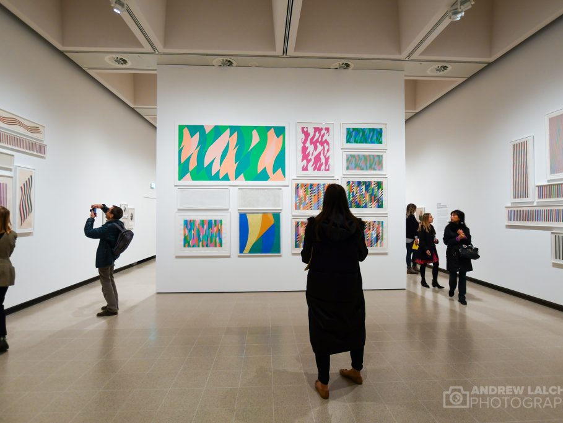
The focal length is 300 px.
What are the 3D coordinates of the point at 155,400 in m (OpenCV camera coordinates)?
(-1.07, 1.61, 2.56)

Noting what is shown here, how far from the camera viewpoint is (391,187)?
21.1 ft

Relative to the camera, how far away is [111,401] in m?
2.56

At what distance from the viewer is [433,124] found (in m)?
8.60

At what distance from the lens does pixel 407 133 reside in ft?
33.3

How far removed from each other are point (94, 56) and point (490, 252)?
9.21 metres

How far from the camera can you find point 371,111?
6.45 metres

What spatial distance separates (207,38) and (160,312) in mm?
5092

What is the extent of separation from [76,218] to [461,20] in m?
8.98

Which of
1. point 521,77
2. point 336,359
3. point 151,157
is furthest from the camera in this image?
point 151,157

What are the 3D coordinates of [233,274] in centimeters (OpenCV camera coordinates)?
(-99, 131, 625)

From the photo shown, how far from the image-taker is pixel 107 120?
7.81 m

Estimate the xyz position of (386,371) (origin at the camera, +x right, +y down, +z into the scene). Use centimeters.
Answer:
(106, 161, 298)

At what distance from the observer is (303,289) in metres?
6.27

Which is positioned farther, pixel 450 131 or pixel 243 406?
pixel 450 131

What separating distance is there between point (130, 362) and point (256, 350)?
1.34 m

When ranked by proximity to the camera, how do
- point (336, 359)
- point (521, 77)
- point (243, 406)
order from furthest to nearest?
point (521, 77) → point (336, 359) → point (243, 406)

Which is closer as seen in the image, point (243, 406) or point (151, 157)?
point (243, 406)

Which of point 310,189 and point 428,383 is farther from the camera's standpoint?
point 310,189

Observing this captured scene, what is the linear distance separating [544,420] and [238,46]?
260 inches

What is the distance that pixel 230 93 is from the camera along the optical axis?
6339mm

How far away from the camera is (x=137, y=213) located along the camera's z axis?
32.1 feet

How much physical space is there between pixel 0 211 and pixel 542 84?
8358 mm
